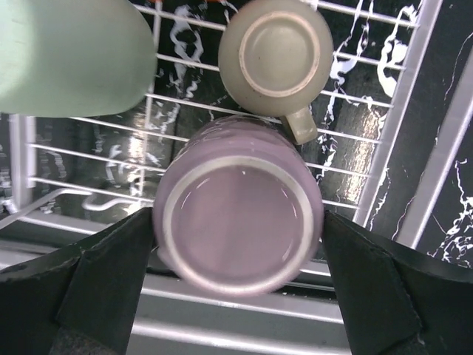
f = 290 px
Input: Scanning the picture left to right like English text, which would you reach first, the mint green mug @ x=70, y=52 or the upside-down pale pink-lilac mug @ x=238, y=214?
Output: The mint green mug
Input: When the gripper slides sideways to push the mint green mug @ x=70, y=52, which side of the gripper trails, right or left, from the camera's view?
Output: Right
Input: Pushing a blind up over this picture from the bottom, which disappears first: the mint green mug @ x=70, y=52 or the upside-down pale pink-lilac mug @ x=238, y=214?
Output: The upside-down pale pink-lilac mug
